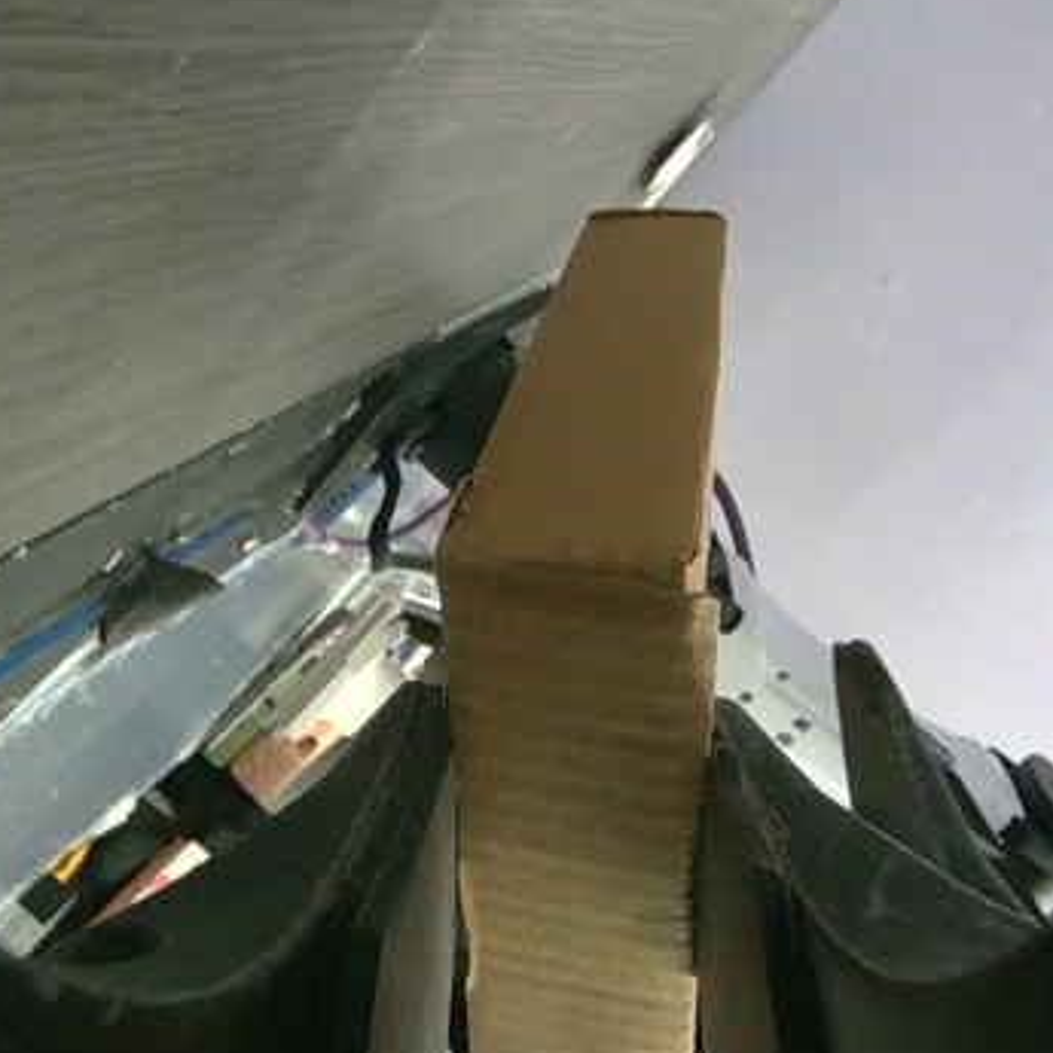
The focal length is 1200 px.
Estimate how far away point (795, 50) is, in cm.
67.3
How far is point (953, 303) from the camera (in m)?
0.72
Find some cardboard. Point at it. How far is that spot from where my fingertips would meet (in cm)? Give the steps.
Where the fingertips would meet: at (570, 690), depth ≈ 14.9 cm
Cardboard: at (578, 538), depth ≈ 11.7 cm
Ahead = object depth - fingertip depth = 11.7 - 14.9 = -3.2 cm
Right of the fingertips ≈ 0.1 cm
Down from the fingertips ≈ -1.9 cm
Distance = sqrt(ahead^2 + right^2 + down^2) = sqrt((-3.2)^2 + 0.1^2 + (-1.9)^2) = 3.7 cm
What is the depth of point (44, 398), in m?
0.20
